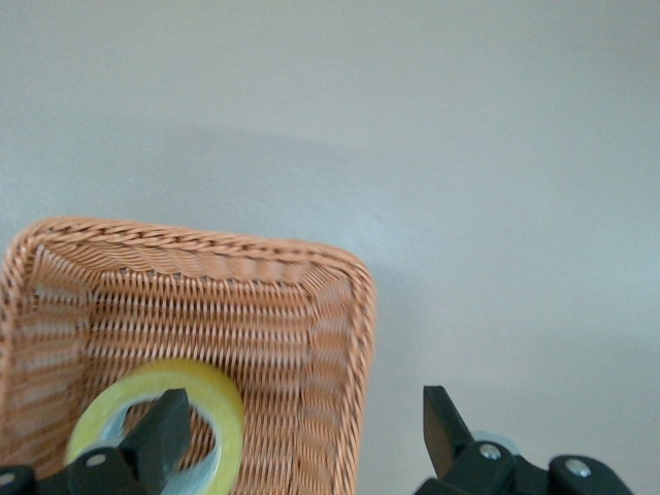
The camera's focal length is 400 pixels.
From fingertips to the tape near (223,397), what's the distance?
14.6 cm
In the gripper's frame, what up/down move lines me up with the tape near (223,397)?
6.0 cm down
